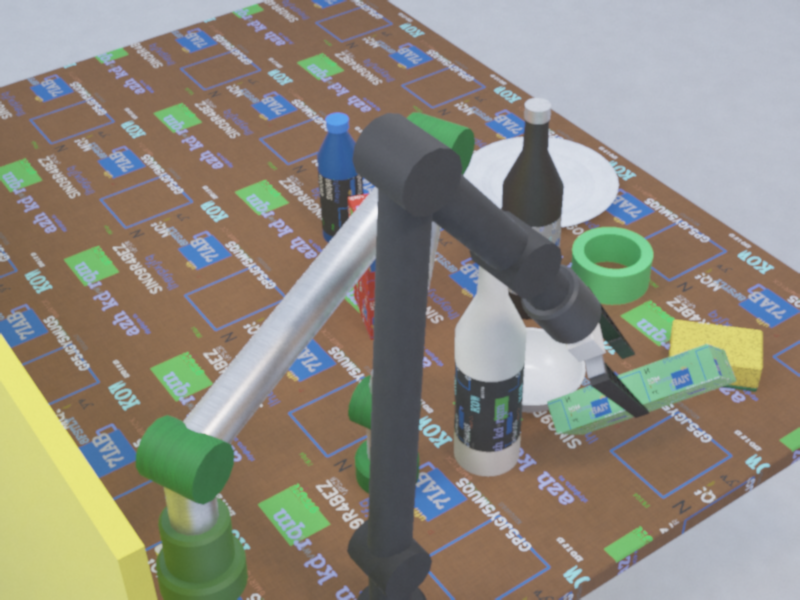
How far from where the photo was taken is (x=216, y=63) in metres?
2.146

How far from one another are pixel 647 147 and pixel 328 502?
223.0 centimetres

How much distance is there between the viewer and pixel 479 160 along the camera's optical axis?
6.181 ft

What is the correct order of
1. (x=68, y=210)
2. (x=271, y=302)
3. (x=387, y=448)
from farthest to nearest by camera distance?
(x=68, y=210) > (x=271, y=302) > (x=387, y=448)

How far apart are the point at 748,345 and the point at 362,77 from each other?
34.28 inches

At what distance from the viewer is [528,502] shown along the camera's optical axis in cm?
139.2

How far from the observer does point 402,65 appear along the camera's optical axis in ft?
6.981

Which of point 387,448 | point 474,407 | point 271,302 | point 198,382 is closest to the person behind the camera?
point 387,448

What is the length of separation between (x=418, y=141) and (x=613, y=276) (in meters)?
0.764

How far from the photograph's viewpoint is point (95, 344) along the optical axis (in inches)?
63.23

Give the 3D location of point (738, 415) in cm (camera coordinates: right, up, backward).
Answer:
(40.3, -13.7, -148.7)

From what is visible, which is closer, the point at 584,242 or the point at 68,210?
the point at 584,242

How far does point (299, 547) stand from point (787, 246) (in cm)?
204.5

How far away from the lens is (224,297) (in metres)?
1.672

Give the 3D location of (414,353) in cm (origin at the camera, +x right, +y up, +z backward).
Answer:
(1.2, -4.4, -101.8)

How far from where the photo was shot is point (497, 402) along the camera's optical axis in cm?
134.6

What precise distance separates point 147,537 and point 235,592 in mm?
291

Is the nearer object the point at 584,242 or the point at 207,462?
the point at 207,462

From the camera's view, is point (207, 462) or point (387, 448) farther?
point (387, 448)

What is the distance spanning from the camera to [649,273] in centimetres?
164.8

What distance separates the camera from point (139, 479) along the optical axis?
4.691 feet

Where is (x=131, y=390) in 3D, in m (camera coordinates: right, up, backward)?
(-0.331, -0.112, -1.541)

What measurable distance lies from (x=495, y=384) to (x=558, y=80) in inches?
97.82
